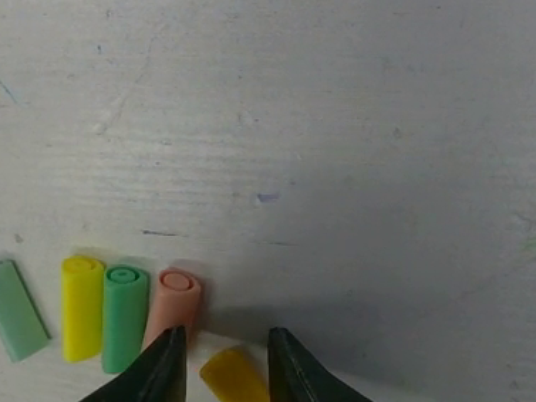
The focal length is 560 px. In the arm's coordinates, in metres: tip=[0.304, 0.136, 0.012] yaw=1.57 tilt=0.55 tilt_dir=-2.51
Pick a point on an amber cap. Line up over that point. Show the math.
Amber cap: pixel (240, 398)
Going straight down, the gripper lands at: (230, 305)
Error right in the picture ≈ 0.006 m
Error up in the picture ≈ -0.024 m
Picture right, in the arm's axes = (cos(yaw), sin(yaw)) = (cos(1.57), sin(1.57)) = (0.001, 1.000)
Picture up, in the arm's axes = (-sin(yaw), cos(yaw)) = (-1.000, 0.001)
Move = error right · picture right + error up · picture up = 0.006 · (0.001, 1.000) + (-0.024) · (-1.000, 0.001) = (0.024, 0.006) m
Target = tip + move = (0.304, 0.136) + (0.024, 0.006) = (0.328, 0.142) m
Length of the move = √(0.024² + 0.006²) = 0.025 m
Lined up before moving (within 0.02 m)? 0.025 ≥ 0.02, so no
